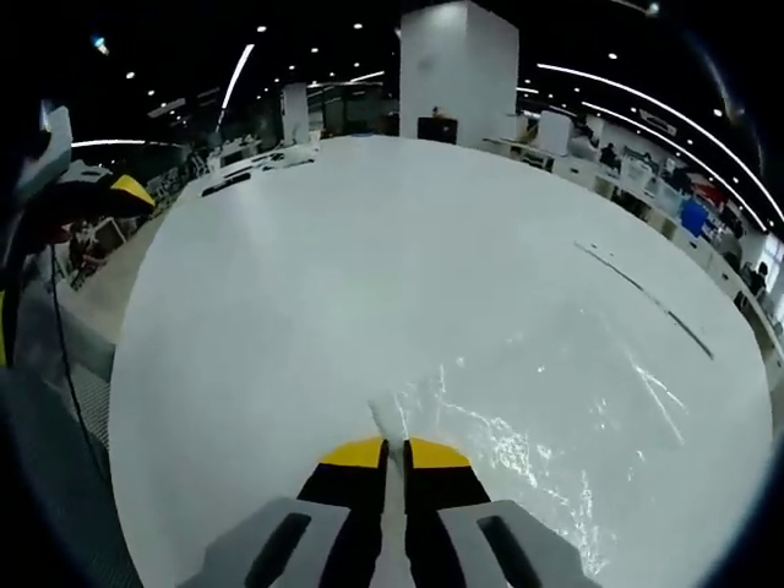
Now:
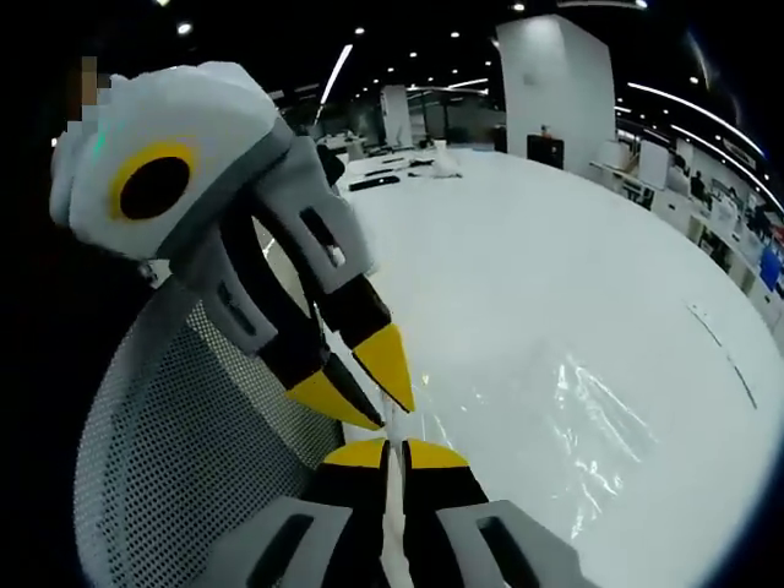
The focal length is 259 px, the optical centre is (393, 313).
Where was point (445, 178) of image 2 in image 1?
[298, 165]
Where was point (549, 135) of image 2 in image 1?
[441, 115]
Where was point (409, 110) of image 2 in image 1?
[309, 108]
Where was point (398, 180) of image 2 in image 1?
[250, 176]
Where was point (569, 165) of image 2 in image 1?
[461, 142]
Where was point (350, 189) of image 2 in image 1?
[204, 194]
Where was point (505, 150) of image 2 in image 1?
[396, 134]
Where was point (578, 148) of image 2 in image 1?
[475, 128]
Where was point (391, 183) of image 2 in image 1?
[242, 180]
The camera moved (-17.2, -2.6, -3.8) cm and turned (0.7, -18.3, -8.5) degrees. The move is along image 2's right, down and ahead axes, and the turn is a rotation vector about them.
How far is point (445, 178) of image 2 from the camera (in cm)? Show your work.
In image 1: (298, 165)
Lens distortion: too large to triangulate
Depth by eye: about 78.0 cm
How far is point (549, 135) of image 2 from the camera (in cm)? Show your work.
In image 1: (441, 115)
Lens distortion: too large to triangulate
Depth by eye: about 169.7 cm
